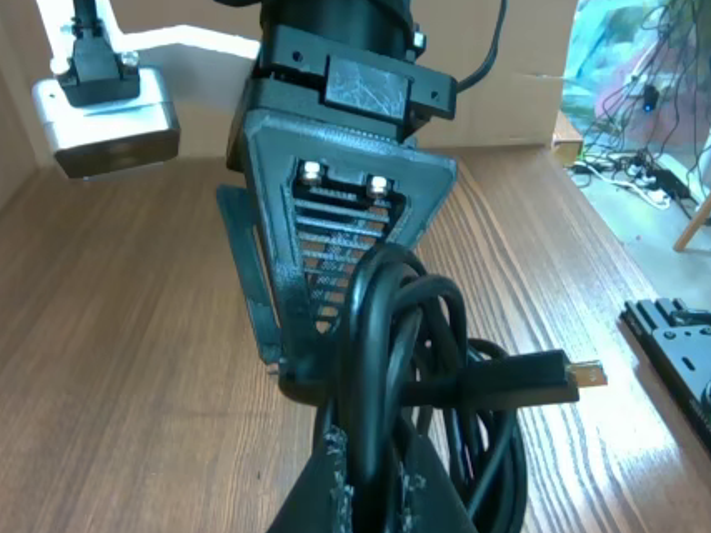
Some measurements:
* **camera-to-point (290,370) distance:** 6.7 inches
* **point (222,242) depth:** 26.2 inches
* **estimated depth of point (34,244):** 26.6 inches
